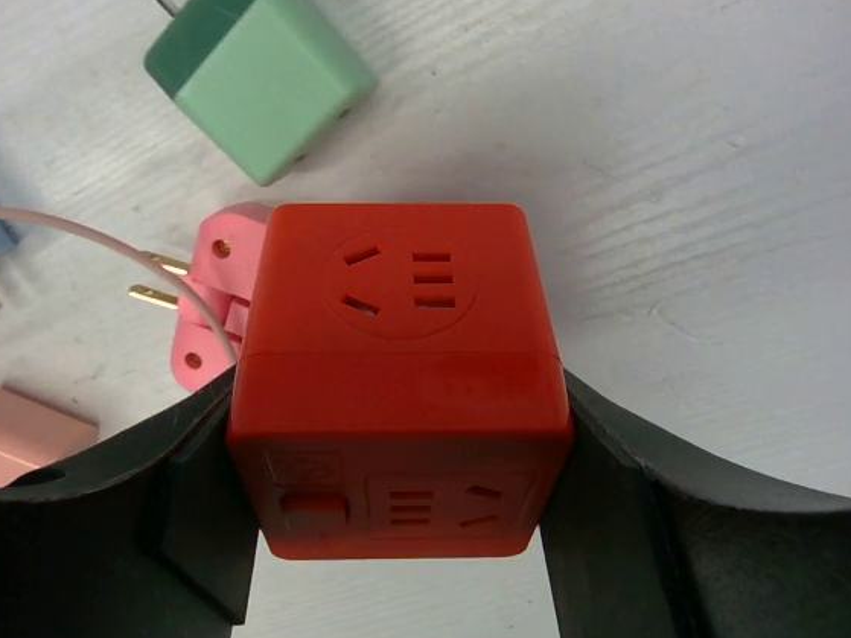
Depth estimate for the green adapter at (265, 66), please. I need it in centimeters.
The depth is 14.5 centimeters.

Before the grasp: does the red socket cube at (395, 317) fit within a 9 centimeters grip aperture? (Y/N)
Y.

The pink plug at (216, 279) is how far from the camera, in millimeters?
178 millimeters from the camera.

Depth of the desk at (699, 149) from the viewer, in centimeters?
I'd estimate 16.1 centimeters.

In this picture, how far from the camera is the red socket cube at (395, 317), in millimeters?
The depth is 111 millimeters.

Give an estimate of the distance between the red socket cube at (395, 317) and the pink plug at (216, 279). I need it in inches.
About 3.4 inches apart.

